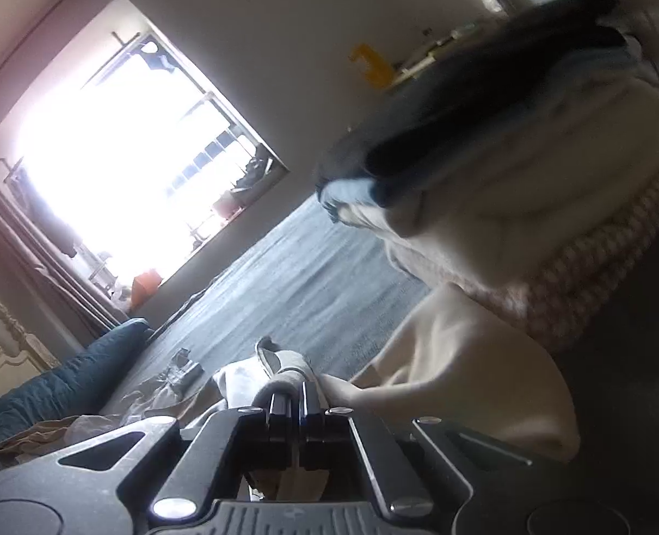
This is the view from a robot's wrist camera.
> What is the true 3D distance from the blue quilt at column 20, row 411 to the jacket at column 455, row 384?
~141.2 cm.
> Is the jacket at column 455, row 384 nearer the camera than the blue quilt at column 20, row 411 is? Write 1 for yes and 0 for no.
1
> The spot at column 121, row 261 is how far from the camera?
~273.9 cm.
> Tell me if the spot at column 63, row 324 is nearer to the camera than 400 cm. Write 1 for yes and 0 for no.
1
